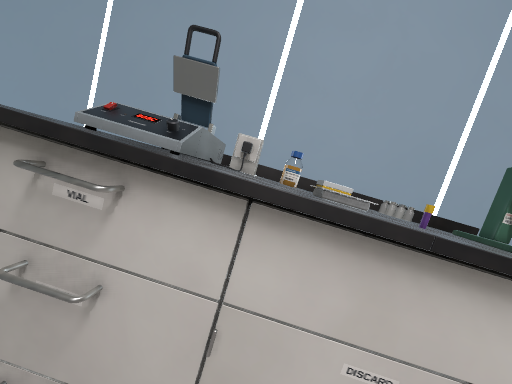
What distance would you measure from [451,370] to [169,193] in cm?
51.8

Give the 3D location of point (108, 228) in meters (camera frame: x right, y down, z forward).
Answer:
(-0.244, 0.060, 0.308)

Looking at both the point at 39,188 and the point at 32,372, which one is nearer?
the point at 39,188

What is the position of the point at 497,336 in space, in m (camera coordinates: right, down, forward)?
(0.362, 0.217, 0.279)

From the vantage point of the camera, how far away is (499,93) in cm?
92.2

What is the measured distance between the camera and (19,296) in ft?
1.082

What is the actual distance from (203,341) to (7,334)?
0.365 m

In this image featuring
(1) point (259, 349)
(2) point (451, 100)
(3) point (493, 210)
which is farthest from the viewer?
(2) point (451, 100)

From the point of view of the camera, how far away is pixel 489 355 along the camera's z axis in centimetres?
28.2

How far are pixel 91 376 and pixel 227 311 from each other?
0.283 m

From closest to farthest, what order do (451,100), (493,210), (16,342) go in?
(16,342), (493,210), (451,100)

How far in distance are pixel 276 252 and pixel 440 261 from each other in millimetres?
242

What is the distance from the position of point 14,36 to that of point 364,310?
2.046 metres

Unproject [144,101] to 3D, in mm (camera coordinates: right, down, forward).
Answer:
(-627, -509, 1046)

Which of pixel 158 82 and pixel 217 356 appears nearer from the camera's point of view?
pixel 217 356

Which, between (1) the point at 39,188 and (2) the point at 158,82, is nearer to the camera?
(1) the point at 39,188

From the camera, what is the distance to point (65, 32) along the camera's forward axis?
1.046 metres

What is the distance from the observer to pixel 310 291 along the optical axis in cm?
29.3

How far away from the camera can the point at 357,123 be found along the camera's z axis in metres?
0.978

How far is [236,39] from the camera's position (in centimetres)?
98.6

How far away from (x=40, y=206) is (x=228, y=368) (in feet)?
1.371

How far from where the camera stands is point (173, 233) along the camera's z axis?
0.301 meters

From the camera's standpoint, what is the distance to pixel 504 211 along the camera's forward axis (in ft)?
1.965
